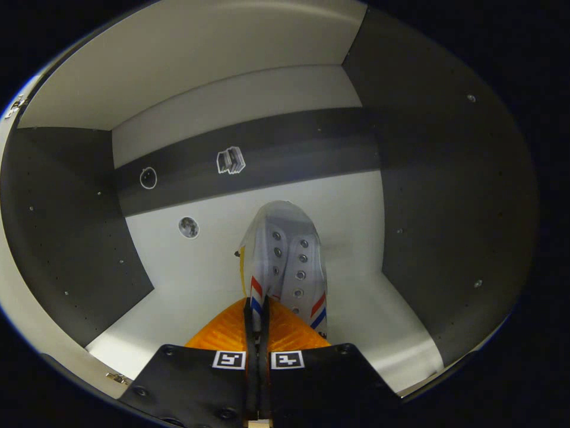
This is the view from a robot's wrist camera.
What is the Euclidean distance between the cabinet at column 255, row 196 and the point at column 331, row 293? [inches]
Somewhere around 8.6 in.

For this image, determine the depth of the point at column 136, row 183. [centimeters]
Around 28.1 cm.

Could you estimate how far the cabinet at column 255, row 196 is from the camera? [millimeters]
Somewhere near 286 mm.

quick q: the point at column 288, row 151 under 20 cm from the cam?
no

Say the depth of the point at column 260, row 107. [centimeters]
It's about 25.6 cm away.

